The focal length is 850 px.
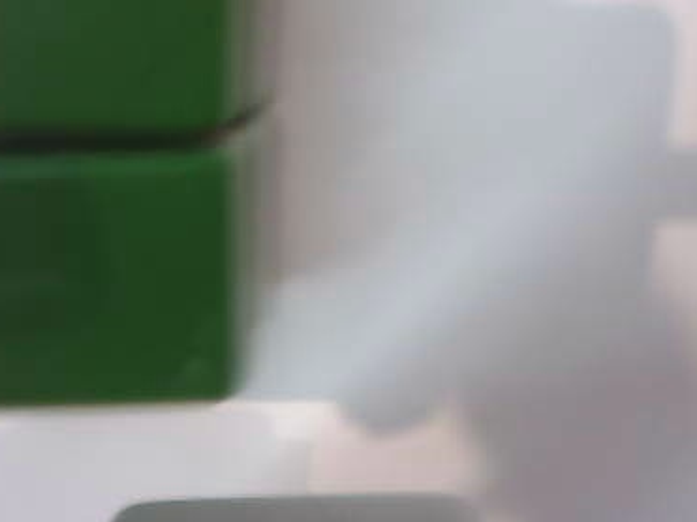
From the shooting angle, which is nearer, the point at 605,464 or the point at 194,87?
the point at 194,87

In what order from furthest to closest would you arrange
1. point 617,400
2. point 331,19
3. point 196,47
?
point 617,400
point 331,19
point 196,47

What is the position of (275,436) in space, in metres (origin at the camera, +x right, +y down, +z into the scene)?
(-0.014, 0.034, 0.165)

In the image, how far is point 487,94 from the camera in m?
0.142

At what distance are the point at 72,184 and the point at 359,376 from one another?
7.4 cm

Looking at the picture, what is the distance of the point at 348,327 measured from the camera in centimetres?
15.7

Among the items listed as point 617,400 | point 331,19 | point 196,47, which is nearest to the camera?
point 196,47

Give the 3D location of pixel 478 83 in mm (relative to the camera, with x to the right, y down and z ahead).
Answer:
(22, -30, 141)

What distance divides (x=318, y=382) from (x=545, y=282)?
4.6 cm

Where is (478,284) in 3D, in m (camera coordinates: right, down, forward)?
(0.023, 0.004, 0.153)

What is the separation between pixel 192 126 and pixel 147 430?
0.274 feet

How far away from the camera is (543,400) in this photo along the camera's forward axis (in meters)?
0.161

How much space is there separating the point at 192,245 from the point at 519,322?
72 millimetres

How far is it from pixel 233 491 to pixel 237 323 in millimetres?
70

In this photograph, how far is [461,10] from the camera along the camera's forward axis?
13.7cm

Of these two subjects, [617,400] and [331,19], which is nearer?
[331,19]

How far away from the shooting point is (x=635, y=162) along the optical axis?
0.475 ft

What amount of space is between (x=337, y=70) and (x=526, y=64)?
0.103 ft

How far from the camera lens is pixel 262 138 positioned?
0.145 m

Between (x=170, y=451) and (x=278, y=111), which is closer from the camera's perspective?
(x=278, y=111)

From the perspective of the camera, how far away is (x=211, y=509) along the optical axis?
106 mm

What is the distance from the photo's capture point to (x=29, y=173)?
0.103 metres

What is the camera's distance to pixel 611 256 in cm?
15.1
